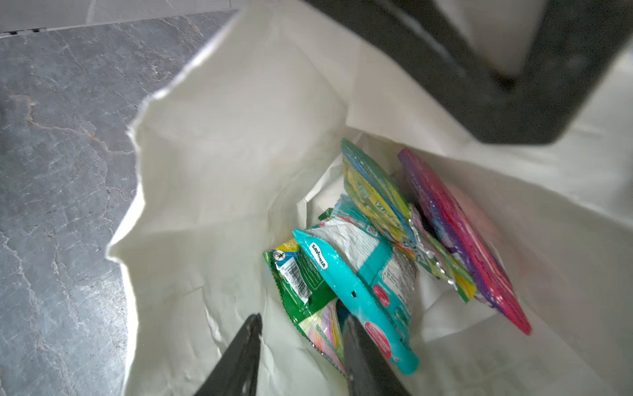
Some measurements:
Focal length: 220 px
Operator: How far sideways, vertically and forward or back is the flat purple-pink packet at (459, 233) from the tool tip?
Robot: 9.6 cm to the right, 0.7 cm up, 5.4 cm forward
Operator: Is the robot's tool lined up with the crinkly green foil packet at (298, 278), allowing 3.9 cm of error?
Robot: No
Operator: State whether the glossy teal packet at (356, 291) appears left or right of the gripper.
Robot: Right
Operator: Tell me whether the yellow-green packet at (373, 192) is above or below the gripper axis in the wrist view, and how far.
Robot: 1.8 cm up
